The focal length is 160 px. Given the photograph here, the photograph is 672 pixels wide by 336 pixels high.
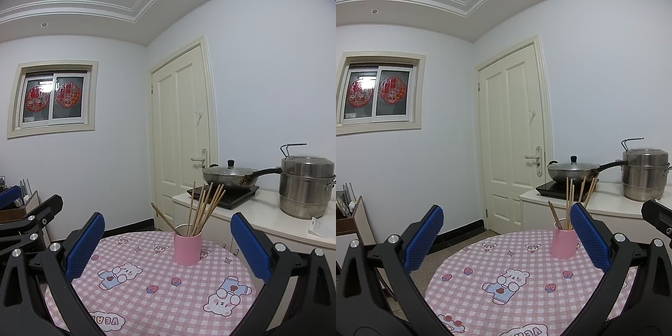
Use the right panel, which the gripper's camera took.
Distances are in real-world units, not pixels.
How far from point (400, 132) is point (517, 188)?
1.248 m

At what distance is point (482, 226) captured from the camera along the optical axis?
195.4 centimetres

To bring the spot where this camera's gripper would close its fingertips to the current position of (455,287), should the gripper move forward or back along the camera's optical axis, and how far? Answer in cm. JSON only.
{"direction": "forward", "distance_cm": 17.5}

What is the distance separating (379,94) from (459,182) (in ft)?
4.309

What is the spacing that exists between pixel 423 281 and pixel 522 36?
7.867 feet

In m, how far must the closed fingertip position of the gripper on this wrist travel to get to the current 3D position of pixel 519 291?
0.315

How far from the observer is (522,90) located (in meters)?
1.301

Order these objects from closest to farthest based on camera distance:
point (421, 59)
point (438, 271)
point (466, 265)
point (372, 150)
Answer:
1. point (438, 271)
2. point (466, 265)
3. point (372, 150)
4. point (421, 59)

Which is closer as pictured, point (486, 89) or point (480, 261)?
point (480, 261)

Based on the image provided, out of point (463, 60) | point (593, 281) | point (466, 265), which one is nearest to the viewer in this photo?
point (593, 281)

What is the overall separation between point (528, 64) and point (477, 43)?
101.6 centimetres

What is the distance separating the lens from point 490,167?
1.739 meters

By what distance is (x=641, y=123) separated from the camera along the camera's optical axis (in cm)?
68.7

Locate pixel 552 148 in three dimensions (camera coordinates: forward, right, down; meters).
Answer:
(1.180, 0.370, -0.149)

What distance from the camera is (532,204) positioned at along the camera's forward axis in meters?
0.787

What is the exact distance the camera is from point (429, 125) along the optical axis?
1.457m

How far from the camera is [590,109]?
921 millimetres

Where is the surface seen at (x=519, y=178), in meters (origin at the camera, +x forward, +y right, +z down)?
(1.468, 0.141, 0.094)

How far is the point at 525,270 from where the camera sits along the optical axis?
14.60 inches

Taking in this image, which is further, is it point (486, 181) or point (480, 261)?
point (486, 181)

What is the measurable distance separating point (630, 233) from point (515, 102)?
1326 millimetres

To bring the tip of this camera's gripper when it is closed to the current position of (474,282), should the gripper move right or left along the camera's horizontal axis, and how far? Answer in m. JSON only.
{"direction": "left", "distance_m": 0.081}

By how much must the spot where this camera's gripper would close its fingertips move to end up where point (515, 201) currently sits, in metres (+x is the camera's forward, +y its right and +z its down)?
(1.416, 0.104, 0.306)

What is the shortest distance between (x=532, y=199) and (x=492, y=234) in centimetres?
123.5

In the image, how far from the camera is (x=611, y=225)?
51.0 cm

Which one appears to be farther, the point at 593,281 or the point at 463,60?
the point at 463,60

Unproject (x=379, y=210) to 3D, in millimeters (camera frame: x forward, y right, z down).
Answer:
(1121, -1160, 414)
